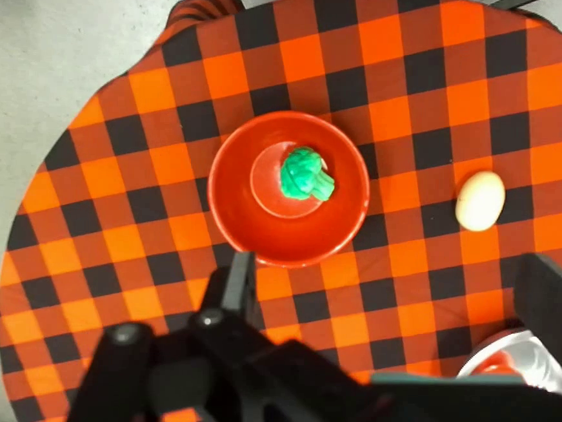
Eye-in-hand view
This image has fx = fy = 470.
Operator: Estimate the distance between the camera and the egg.
[1] 43.0 in
[2] 20.1 in
Robot: 2
Operator: Before I do anything, I need to know how wide the egg is.
[1] 2.0 in
[2] 1.0 in
[3] 0.5 in
Robot: 1
